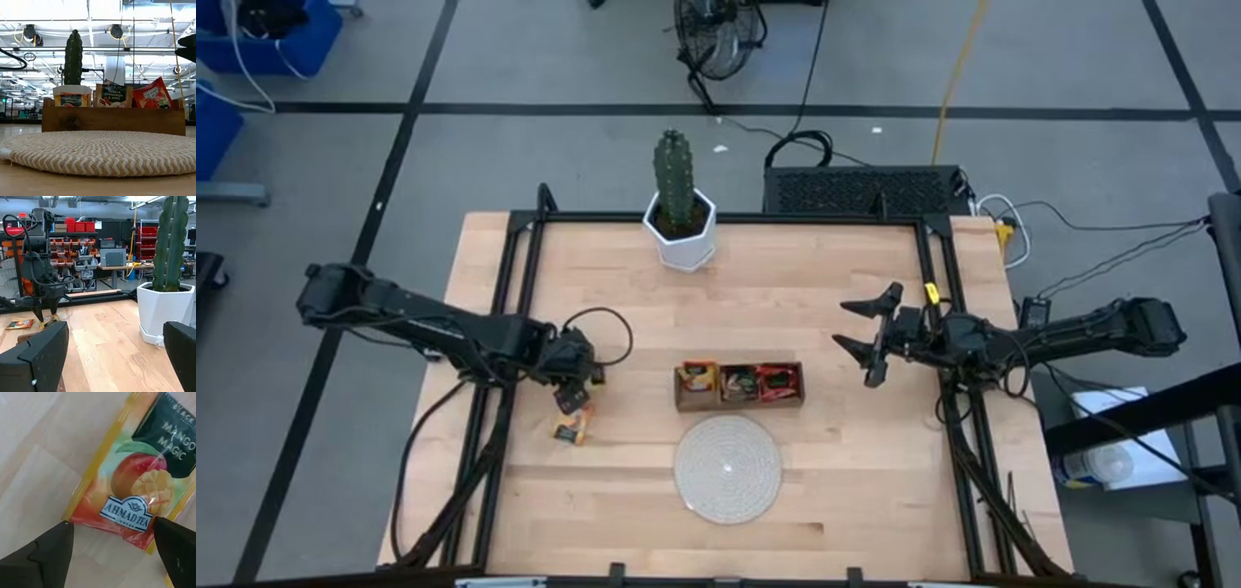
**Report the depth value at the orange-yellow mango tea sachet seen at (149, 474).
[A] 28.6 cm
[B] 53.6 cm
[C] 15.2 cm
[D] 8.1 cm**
D

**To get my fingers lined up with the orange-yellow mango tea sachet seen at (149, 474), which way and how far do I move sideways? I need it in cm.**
1.4 cm to the right

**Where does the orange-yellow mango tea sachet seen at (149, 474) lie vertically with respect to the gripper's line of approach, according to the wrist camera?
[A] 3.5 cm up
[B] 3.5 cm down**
A

